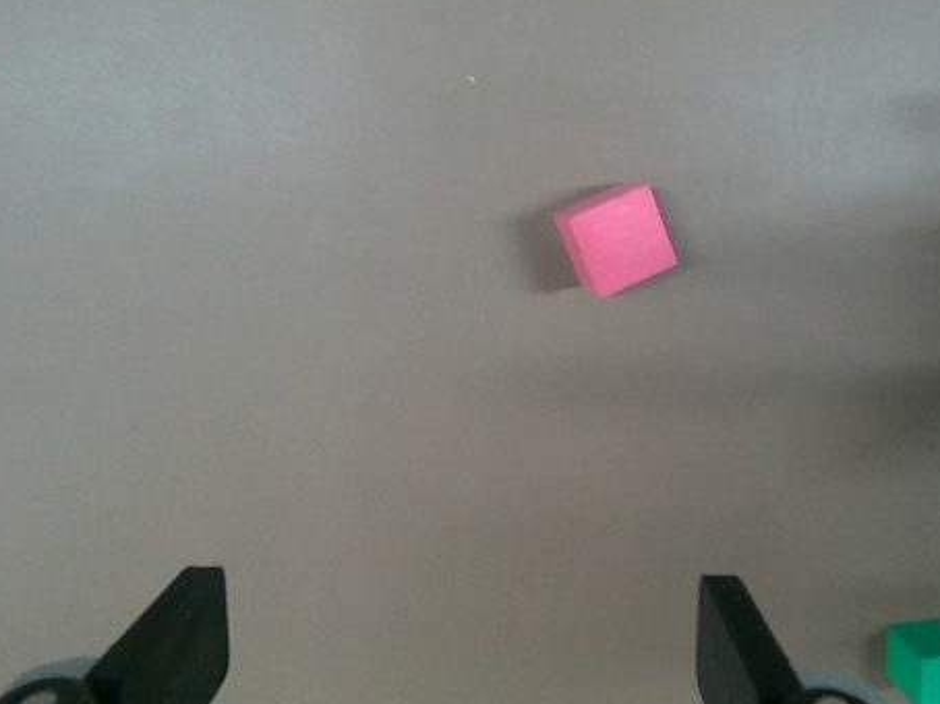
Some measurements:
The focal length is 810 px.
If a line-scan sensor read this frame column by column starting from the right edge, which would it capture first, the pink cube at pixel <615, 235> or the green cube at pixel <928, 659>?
the green cube
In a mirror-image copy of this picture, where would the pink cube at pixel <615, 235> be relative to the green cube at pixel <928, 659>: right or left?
right
